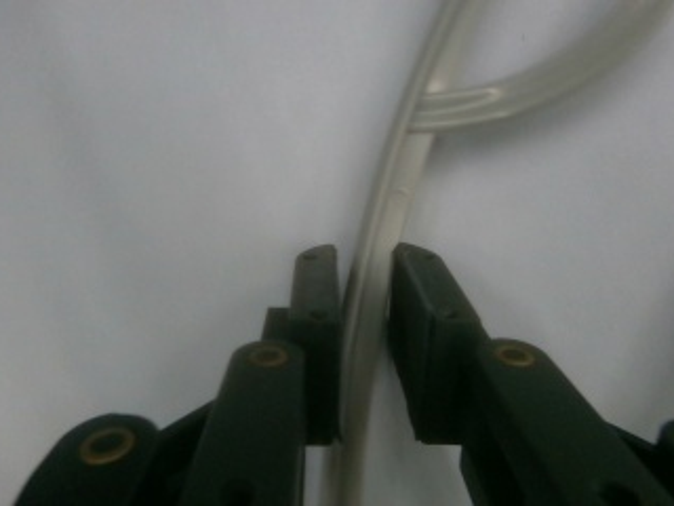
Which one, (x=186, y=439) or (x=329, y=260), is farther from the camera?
(x=329, y=260)

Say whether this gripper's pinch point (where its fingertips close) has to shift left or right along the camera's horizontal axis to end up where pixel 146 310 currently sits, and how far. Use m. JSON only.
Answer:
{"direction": "left", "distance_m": 0.054}

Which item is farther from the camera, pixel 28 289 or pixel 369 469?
pixel 28 289

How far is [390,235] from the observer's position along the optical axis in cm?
9.1

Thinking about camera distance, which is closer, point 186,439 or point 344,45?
point 186,439

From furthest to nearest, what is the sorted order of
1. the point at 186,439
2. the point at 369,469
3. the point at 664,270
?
the point at 664,270
the point at 369,469
the point at 186,439

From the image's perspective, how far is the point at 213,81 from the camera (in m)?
0.126

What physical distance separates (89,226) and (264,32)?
0.072 m

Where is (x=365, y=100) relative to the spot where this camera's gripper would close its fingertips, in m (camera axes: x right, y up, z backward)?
(0.003, 0.047, -0.010)

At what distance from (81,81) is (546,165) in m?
0.128

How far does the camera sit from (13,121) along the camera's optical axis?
12.6cm

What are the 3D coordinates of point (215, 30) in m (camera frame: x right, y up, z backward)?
(-0.034, 0.063, -0.128)

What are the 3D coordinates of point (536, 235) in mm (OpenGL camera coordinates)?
(49, 4, -115)

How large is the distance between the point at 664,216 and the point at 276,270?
9.7cm

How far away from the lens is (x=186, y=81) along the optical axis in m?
0.126

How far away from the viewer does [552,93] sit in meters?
0.095

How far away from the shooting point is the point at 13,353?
4.58 inches

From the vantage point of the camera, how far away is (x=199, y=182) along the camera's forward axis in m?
0.121

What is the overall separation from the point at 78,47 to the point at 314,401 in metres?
0.123

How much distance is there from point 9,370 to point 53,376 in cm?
1.2

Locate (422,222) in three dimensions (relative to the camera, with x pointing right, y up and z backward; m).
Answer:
(0.018, 0.006, -0.096)

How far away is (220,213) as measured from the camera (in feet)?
0.392

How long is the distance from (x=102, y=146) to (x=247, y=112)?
0.136 ft

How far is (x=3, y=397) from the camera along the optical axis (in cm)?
11.5

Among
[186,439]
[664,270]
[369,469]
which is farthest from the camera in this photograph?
[664,270]

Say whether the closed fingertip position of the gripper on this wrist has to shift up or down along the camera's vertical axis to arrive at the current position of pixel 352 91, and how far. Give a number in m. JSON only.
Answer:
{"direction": "up", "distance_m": 0.050}

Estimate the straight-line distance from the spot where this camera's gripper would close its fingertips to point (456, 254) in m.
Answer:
0.025
